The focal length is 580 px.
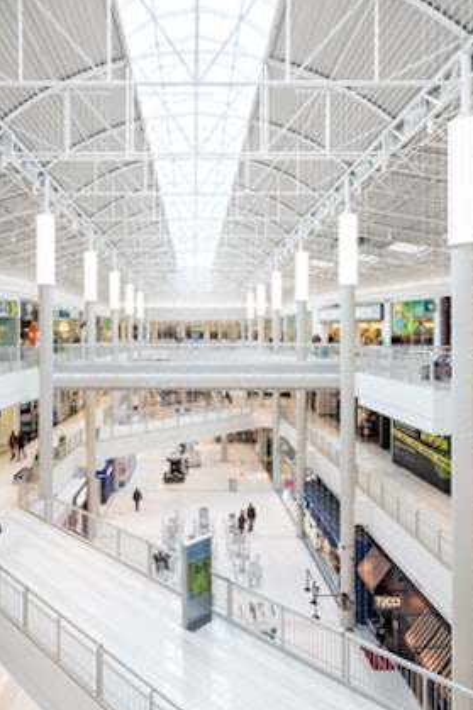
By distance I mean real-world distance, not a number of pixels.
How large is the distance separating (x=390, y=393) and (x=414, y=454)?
917 centimetres

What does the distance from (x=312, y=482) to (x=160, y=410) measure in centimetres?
833

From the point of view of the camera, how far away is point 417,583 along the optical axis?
519 inches

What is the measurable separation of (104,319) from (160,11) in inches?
1405

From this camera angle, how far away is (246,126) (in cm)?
1823

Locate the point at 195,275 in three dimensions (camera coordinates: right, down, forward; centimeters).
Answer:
(-371, -714, 5209)

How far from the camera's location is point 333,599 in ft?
59.7

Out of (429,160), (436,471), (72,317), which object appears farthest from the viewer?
(72,317)

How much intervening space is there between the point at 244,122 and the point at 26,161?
6770 millimetres

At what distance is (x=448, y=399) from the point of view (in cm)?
1098

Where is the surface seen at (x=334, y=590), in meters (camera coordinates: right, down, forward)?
(3.17, 7.66, 18.83)

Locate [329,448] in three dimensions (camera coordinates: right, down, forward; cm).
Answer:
(365, 369, 2300)

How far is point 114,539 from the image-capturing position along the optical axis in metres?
11.7

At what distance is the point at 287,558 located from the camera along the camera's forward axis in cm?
2114

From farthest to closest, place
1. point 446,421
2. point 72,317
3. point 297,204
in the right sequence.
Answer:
point 72,317 > point 297,204 > point 446,421

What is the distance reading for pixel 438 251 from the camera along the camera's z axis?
26.1 metres

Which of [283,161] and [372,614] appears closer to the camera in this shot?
[372,614]

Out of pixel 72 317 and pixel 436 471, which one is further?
pixel 72 317

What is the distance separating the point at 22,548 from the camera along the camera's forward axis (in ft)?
40.3

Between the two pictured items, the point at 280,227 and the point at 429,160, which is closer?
the point at 429,160

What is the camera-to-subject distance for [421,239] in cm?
2495

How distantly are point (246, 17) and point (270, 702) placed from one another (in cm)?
1314

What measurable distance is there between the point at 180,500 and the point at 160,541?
5958 millimetres
